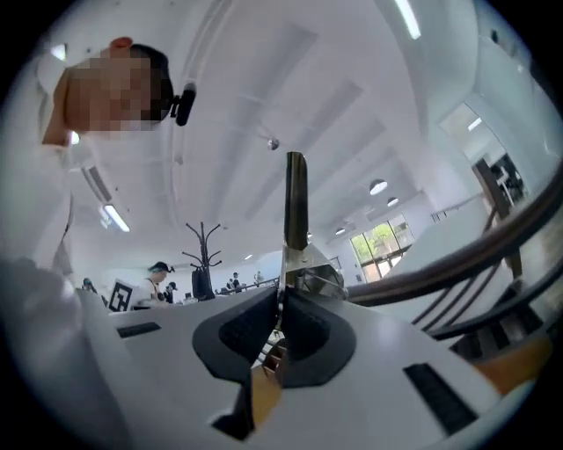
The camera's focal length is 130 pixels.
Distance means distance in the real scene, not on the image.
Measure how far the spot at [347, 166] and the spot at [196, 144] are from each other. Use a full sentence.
Taking depth into account, the spot at [347, 166] and the spot at [196, 144] are 398 centimeters apart.

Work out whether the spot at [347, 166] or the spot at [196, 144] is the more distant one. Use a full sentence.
Of the spot at [347, 166] and the spot at [196, 144], the one sitting further away is the spot at [347, 166].

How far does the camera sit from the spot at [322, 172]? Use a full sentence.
The picture puts the spot at [322, 172] at a depth of 382 centimeters.

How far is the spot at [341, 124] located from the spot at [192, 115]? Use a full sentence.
In the real scene, the spot at [341, 124] and the spot at [192, 115] are separated by 302 centimeters, point to point.

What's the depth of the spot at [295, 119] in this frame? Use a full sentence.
Measured from the camera, the spot at [295, 119] is 230 centimeters away.

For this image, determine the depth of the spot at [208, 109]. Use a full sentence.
The depth of the spot at [208, 109] is 160 centimeters.

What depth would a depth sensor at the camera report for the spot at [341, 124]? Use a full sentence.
Looking through the camera, the spot at [341, 124] is about 253 centimeters away.

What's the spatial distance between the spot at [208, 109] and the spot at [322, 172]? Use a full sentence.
Measured point to point, the spot at [208, 109] and the spot at [322, 172] are 327 centimeters apart.

